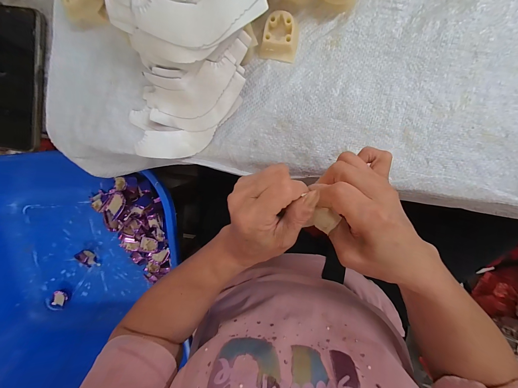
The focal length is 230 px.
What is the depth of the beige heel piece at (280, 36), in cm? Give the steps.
Opposite edges: (286, 11), (274, 60)
Actual size ≈ 5.2 cm
Size in pixels = sqrt((286 - 274)^2 + (60 - 11)^2) = 50 px
Distance from the camera = focal length * actual size / size in pixels = 230 * 5.2 / 50 = 23.9 cm
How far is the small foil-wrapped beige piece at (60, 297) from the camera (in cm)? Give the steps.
Opposite edges: (52, 298), (68, 298)
Actual size ≈ 4.2 cm
Size in pixels = 68 - 52 = 16 px
Distance from the camera = focal length * actual size / size in pixels = 230 * 4.2 / 16 = 60.4 cm
